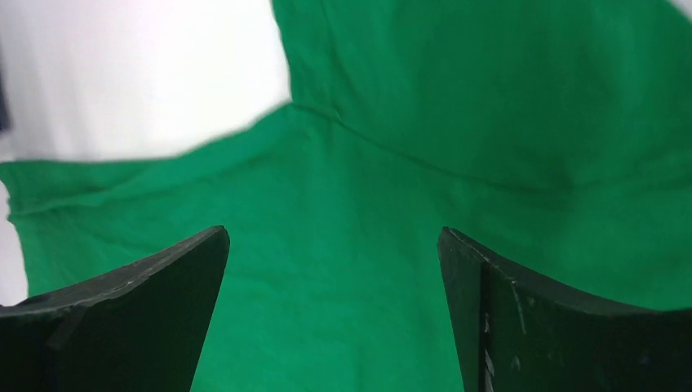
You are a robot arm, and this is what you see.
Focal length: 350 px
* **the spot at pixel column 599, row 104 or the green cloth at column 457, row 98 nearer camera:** the spot at pixel column 599, row 104
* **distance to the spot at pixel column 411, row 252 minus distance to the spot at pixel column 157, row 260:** 8.5 centimeters
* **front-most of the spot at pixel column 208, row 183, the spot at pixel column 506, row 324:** the spot at pixel column 506, row 324
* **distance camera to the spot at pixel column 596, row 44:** 13.7 centimeters
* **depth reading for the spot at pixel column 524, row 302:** 7.5 centimeters
